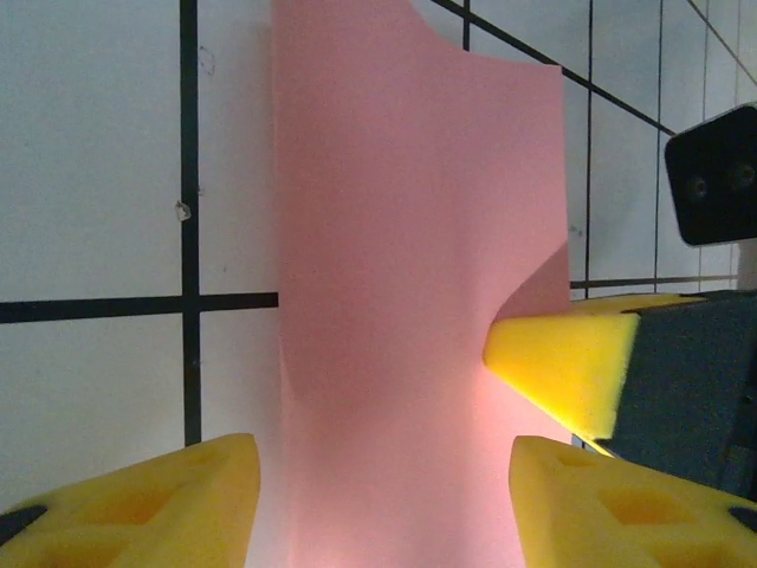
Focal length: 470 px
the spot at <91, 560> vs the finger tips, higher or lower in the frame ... lower
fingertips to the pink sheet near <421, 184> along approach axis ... 3 inches
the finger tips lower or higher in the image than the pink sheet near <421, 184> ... lower
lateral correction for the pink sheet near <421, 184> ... right
